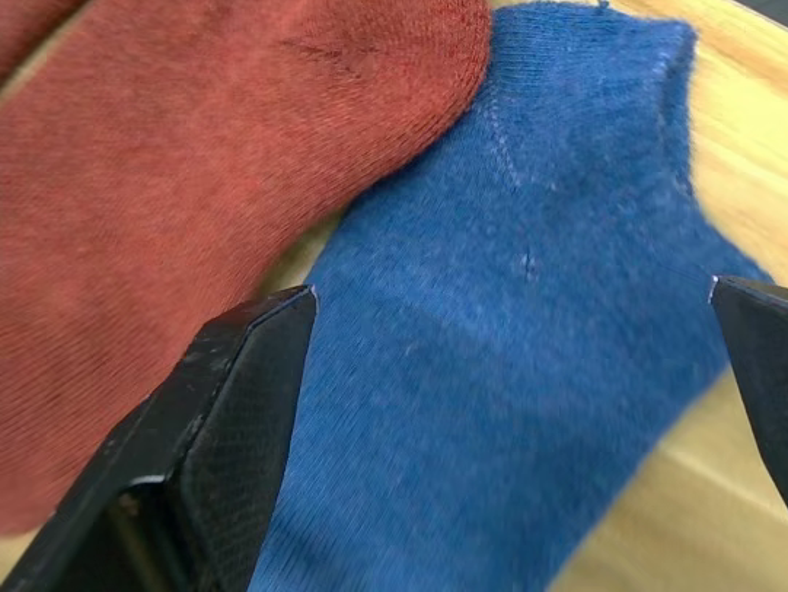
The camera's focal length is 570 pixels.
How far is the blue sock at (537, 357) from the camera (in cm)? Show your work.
Physical span ≈ 8.6 cm
Edge pixels: (346, 215), (653, 444)
Span in the image = √((653 − 346)² + (444 − 215)²) = 383 px
Distance from the camera = focal length × physical span / span in the image = 570 × 8.6 / 383 = 12.8 cm
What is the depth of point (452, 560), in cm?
12.7
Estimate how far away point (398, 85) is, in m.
0.127
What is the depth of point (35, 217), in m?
0.131
